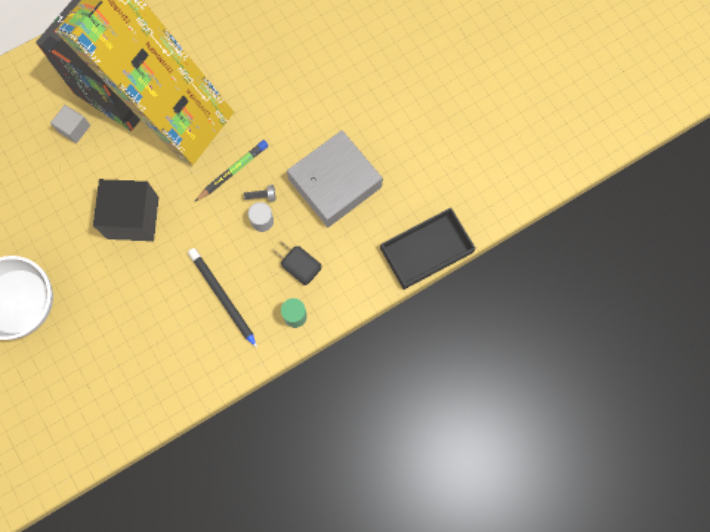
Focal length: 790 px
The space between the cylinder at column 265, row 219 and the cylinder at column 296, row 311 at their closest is 0.092 m.
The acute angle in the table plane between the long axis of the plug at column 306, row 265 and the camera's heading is 53°.
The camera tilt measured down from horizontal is 76°.
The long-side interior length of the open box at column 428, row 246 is 0.087 m.
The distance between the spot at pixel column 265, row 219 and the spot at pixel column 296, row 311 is 0.112 m.
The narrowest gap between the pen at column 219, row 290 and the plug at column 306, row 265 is 0.068 m.
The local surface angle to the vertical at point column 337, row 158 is 90°.
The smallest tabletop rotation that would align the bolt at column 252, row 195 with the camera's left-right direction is 6°.
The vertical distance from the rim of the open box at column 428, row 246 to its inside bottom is 0.019 m.
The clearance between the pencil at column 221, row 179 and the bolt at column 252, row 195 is 0.026 m.
